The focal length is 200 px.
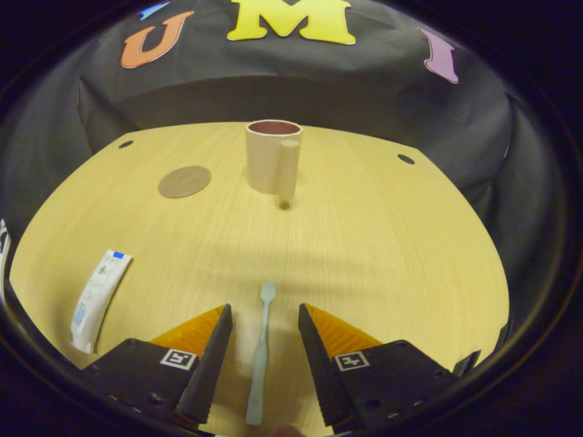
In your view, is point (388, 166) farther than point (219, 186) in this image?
Yes

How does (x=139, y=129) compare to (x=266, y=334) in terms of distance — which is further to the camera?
(x=139, y=129)

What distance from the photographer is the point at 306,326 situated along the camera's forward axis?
0.383ft

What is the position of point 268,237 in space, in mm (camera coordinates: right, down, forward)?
(-26, 25, 223)

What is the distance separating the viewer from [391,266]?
21.1 centimetres

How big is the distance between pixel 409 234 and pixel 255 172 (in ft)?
0.81

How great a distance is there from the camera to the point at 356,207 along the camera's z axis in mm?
281

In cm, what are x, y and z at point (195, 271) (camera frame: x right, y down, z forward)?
(-9.8, 6.3, 17.7)

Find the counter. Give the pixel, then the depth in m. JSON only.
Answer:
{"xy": [365, 243], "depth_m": 0.234}

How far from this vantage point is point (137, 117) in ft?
1.42

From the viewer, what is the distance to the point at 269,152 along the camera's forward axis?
8.97 inches

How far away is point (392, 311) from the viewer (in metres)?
0.17

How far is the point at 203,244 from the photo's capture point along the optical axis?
0.667 feet

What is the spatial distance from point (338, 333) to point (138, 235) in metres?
0.26

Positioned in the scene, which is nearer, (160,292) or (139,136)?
(160,292)

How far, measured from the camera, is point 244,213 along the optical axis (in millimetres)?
245

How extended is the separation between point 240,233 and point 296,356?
16.4 centimetres
